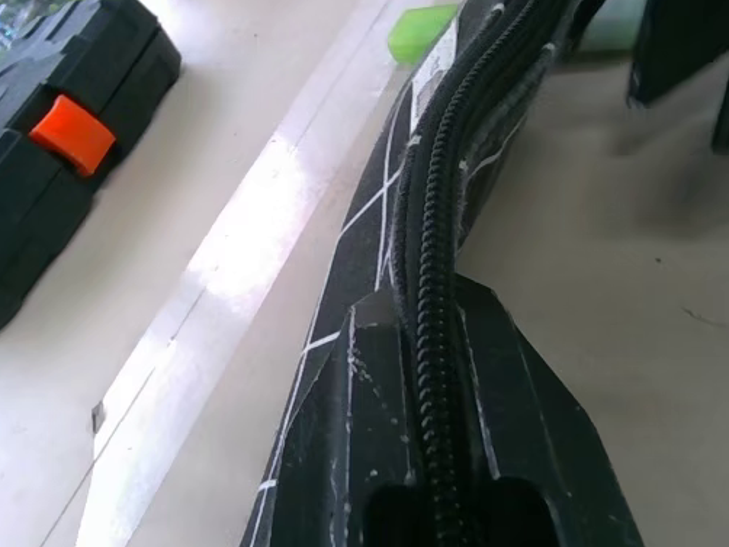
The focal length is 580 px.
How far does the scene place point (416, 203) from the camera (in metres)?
0.084

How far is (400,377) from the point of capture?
0.212 ft

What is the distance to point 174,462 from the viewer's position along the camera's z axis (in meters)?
0.180

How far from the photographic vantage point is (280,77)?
29.5cm

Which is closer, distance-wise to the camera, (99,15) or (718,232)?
(718,232)

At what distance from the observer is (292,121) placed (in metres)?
0.263

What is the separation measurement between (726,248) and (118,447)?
0.630ft

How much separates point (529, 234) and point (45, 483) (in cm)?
18.6

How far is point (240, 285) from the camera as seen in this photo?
0.214 meters

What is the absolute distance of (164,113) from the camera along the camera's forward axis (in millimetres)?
339

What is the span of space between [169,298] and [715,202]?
19.0 centimetres

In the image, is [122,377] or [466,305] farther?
[122,377]

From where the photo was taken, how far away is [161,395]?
7.86 inches

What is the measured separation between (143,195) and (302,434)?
0.848ft

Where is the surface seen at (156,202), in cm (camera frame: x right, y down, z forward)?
(-10.3, -3.5, 28.3)

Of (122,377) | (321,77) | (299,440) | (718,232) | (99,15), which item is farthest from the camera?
(99,15)

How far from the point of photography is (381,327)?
0.235 feet

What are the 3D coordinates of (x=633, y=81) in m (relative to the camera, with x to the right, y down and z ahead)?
(0.069, -0.049, 0.145)

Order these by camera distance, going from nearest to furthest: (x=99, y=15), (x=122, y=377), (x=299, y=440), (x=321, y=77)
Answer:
(x=299, y=440) < (x=122, y=377) < (x=321, y=77) < (x=99, y=15)

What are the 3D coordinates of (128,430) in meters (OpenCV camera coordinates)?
(-0.082, 0.054, 0.197)

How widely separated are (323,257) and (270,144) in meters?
0.084

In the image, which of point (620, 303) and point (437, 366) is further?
point (620, 303)

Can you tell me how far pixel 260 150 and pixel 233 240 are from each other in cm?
5.3
